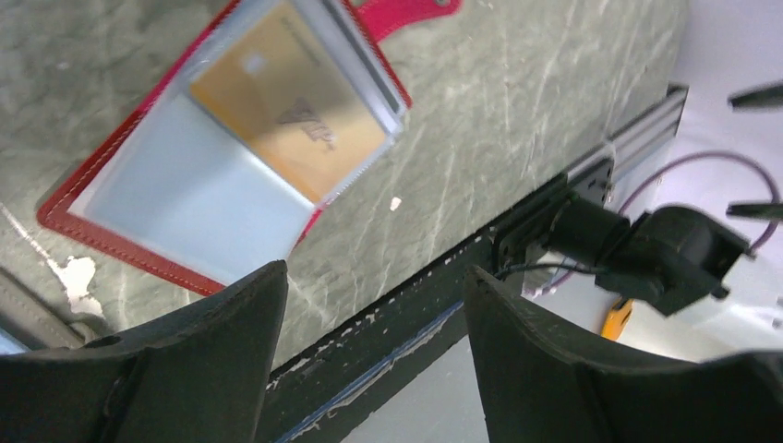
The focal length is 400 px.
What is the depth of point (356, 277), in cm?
28.1
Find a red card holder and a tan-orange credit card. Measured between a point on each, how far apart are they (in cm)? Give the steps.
Red card holder: at (104, 240), depth ≈ 16.3 cm
Tan-orange credit card: at (272, 89), depth ≈ 17.3 cm
Offset in the image plane ≈ 9.3 cm
Depth offset = 17.3 - 16.3 = 1.0 cm
Straight-line distance = √(offset in the image plane² + depth offset²) = √(9.3² + 1.0²) = 9.4 cm
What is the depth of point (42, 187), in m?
0.15
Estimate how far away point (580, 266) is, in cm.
42.0
